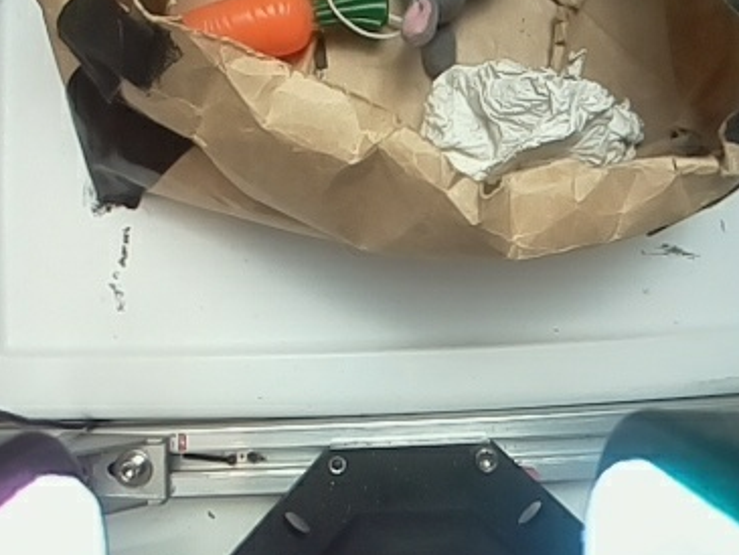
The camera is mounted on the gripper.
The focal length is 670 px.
Q: Judging by depth only, is the point at (329, 404) nearer to the viewer than the point at (535, 244)? Return a boolean.
A: false
Q: distance from camera to the point at (19, 140)? (in inches)
A: 11.0 inches
Q: Looking at this photo, what's the depth of the point at (395, 308)? (in inches)
A: 11.2 inches
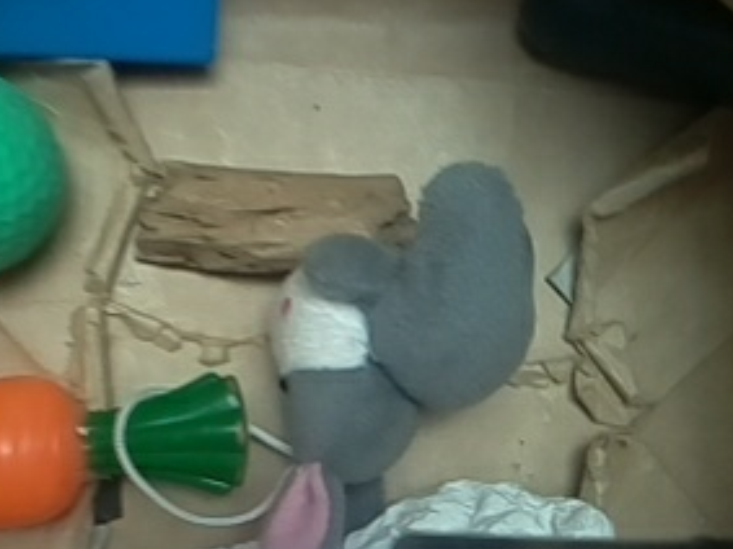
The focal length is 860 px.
Q: distance from camera to the point at (239, 247)? (in inches)
A: 6.9 inches
Q: Looking at this photo, what's the depth of the point at (376, 78)? (in inches)
A: 7.7 inches
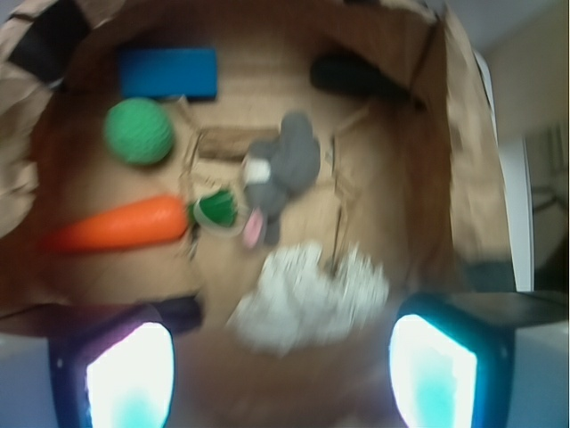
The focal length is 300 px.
Q: distance from camera to the point at (31, 85)? (in inches)
A: 4.4 inches
Q: Looking at this photo, what's the depth of the point at (506, 105)? (in inches)
A: 8.2 inches
